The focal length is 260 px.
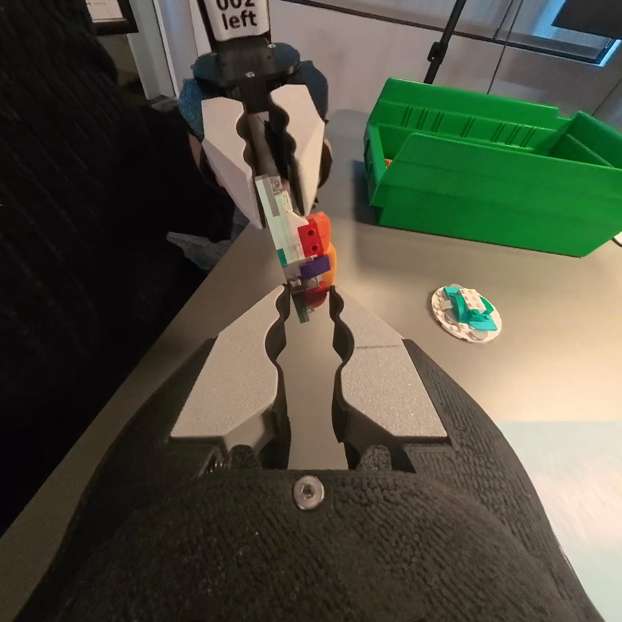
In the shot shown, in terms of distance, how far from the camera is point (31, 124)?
0.132 m

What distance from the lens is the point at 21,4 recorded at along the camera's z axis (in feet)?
0.435

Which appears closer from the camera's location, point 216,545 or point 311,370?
point 216,545

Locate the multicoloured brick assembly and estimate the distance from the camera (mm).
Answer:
(303, 249), 133 mm

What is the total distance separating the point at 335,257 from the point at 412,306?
13.4cm

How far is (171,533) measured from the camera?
0.147ft

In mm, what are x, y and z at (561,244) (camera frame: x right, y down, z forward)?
(300, -80, 313)

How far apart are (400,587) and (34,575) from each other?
0.176 m

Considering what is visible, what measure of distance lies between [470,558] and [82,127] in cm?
25.5

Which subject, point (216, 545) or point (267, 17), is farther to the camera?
point (267, 17)

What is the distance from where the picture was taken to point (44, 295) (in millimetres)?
132

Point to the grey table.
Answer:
(502, 382)

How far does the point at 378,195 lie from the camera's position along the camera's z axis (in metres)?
0.284

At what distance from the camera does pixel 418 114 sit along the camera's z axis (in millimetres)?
382

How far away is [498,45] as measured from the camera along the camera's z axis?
1890mm

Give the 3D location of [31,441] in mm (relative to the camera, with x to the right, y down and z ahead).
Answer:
(-145, 68, 135)

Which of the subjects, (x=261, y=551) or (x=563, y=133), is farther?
(x=563, y=133)

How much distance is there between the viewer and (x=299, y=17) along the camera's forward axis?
2098mm

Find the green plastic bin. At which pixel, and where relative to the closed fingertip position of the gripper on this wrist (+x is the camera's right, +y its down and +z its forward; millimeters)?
(488, 201), offset (188, -102, 122)

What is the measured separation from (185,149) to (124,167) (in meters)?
0.083
